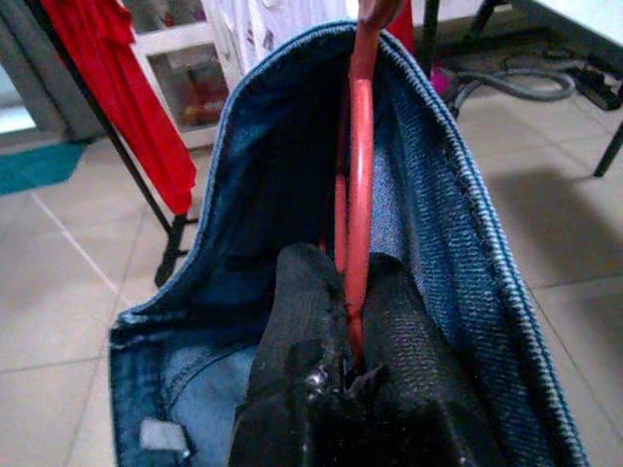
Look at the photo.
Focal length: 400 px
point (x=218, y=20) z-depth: 1.085 m
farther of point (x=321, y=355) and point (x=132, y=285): point (x=132, y=285)
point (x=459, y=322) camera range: 0.073 m
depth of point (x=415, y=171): 0.086 m
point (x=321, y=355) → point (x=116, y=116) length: 0.928 m
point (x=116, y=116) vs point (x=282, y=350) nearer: point (x=282, y=350)
